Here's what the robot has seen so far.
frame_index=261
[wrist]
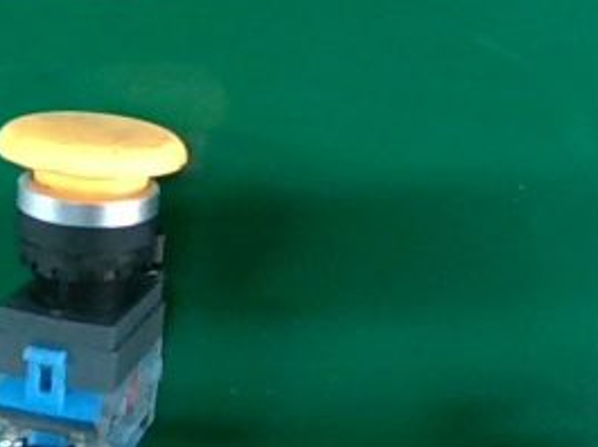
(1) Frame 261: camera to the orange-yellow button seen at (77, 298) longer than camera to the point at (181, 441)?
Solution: no
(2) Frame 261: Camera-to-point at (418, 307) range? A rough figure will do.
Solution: Around 8 in.
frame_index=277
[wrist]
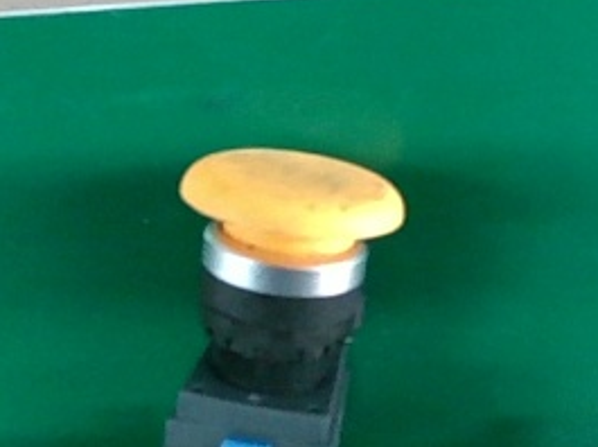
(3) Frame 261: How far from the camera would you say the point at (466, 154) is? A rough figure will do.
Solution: Somewhere near 8 in.
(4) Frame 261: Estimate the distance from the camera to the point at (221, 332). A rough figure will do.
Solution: About 8 in.
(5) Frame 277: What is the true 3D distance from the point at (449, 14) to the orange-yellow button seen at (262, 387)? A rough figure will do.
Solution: About 3 in.
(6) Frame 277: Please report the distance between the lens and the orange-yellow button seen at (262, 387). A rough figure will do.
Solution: Its depth is about 6 in.
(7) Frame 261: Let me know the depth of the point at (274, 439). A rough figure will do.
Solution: Around 9 in.
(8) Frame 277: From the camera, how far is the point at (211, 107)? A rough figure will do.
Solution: The point at (211, 107) sits about 7 in away.
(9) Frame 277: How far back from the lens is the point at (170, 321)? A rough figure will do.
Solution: Close to 7 in.
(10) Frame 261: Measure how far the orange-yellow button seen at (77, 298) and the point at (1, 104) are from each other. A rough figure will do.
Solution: roughly 2 in
